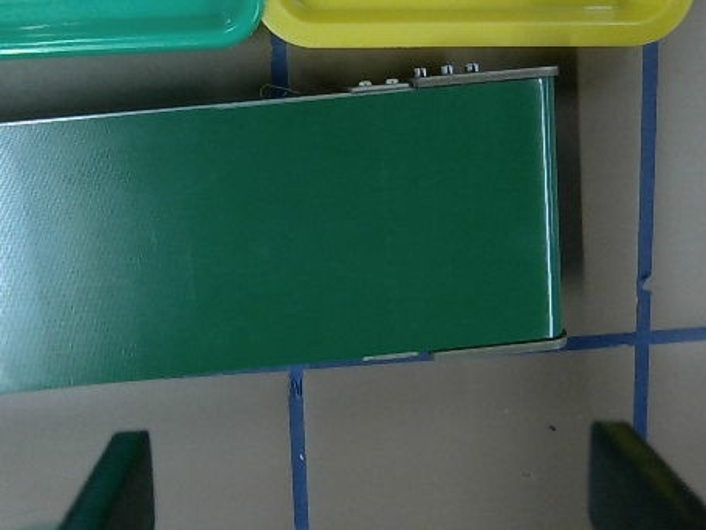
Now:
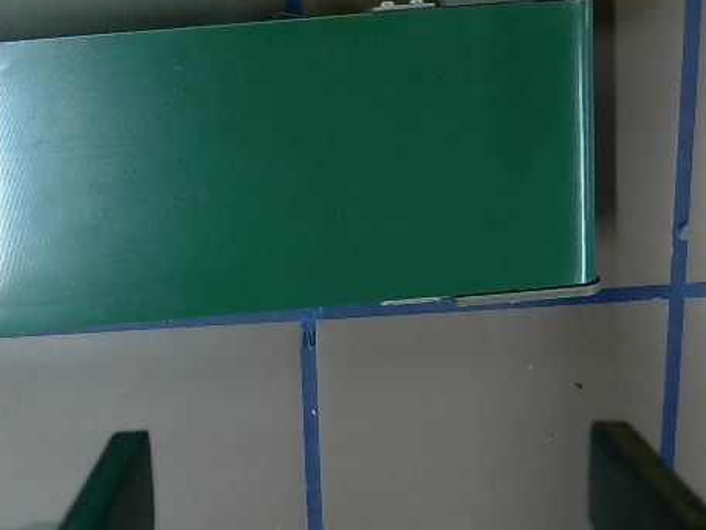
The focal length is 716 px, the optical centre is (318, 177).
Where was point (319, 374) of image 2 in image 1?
[307, 421]
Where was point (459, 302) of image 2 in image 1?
[435, 357]
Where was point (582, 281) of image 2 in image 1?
[550, 335]
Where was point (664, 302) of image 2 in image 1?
[631, 349]
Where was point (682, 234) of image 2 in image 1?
[645, 285]
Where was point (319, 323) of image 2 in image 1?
[306, 373]
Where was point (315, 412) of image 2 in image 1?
[302, 457]
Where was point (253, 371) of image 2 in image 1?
[243, 419]
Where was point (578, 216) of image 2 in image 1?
[544, 275]
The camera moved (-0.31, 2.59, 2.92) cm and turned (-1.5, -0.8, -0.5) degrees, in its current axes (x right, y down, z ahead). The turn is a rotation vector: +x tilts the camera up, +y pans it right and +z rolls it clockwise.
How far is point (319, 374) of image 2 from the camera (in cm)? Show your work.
Same point in image 1: (307, 421)
Lens distortion: small
Corrected for the turn = (307, 421) rotated by (1.5, 0.8, 0.5) degrees = (315, 400)
Shift in y = 400 − 374 = 26 px
Pixels from centre = 400 − 177 = 223 px
Depth = (focal length × move down − pixels from centre × move ahead) ÷ shift = (716 × 2.59 − 223 × 2.92) ÷ 26 = (1854.44 − 651.16) ÷ 26 = 1203.28 ÷ 26 = 46.3 cm
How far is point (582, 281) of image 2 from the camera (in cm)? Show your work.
Same point in image 1: (550, 335)
Lens distortion: small
Corrected for the turn = (550, 335) rotated by (1.5, 0.8, 0.5) degrees = (558, 318)
Shift in y = 318 − 281 = 37 px
Pixels from centre = 318 − 177 = 141 px
Depth = (focal length × move down − pixels from centre × move ahead) ÷ shift = (716 × 2.59 − 141 × 2.92) ÷ 37 = (1854.44 − 411.72) ÷ 37 = 1442.72 ÷ 37 = 39.0 cm
